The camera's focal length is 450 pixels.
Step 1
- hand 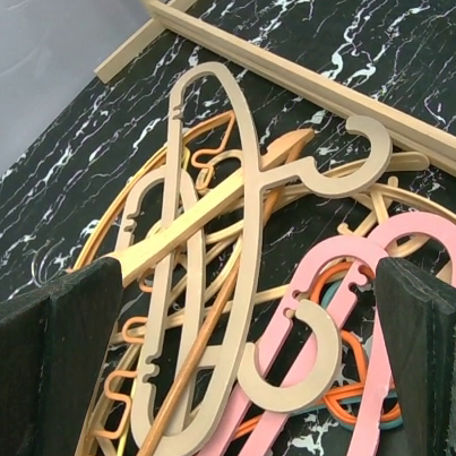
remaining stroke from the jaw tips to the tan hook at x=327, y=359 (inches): 1.1
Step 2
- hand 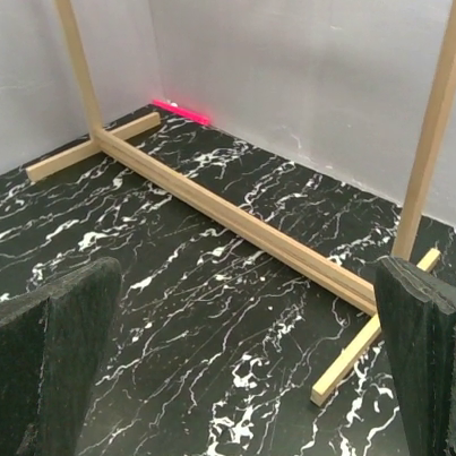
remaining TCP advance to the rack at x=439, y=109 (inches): 7.8
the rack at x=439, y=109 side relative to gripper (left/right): right
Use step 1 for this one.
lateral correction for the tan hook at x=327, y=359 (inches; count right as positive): 1.7
